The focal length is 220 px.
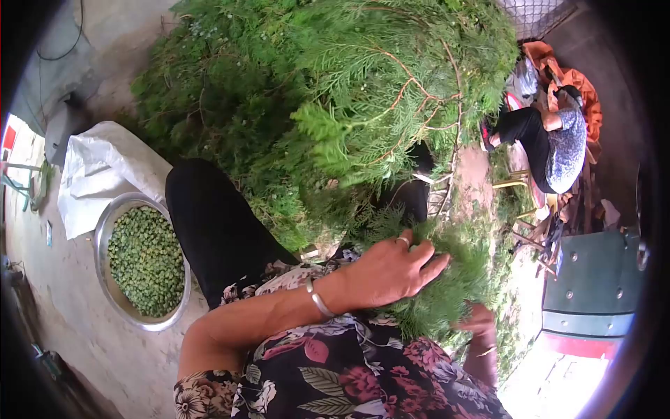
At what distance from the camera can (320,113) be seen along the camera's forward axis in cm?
16.2

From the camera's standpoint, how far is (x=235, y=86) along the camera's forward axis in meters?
0.63

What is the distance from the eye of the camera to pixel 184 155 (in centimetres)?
66.6

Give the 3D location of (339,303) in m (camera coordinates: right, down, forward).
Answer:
(0.016, 0.119, 0.229)

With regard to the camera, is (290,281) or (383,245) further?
(290,281)

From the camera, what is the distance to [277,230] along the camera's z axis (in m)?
0.71

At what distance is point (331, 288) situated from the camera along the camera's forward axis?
0.24 meters

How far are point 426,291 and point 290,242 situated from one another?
1.749 ft

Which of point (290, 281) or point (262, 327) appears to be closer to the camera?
point (262, 327)

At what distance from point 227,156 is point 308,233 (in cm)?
40.0

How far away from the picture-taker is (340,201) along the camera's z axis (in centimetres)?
41.3

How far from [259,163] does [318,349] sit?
56.8 centimetres

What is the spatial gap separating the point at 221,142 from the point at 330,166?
1.856 feet

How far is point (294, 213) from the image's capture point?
741mm

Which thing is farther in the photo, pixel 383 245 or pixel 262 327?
pixel 383 245

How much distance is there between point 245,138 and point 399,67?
1.892ft

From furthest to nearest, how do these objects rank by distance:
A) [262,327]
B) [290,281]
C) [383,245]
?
[290,281]
[383,245]
[262,327]

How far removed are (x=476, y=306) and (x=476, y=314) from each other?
0.01m

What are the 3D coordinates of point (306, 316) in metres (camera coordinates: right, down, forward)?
(-0.023, 0.138, 0.230)

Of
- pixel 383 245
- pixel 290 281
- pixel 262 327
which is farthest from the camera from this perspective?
pixel 290 281

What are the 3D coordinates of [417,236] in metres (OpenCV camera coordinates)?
(0.132, 0.051, 0.289)

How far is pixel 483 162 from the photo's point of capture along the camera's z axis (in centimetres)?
102.8

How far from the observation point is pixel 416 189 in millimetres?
374
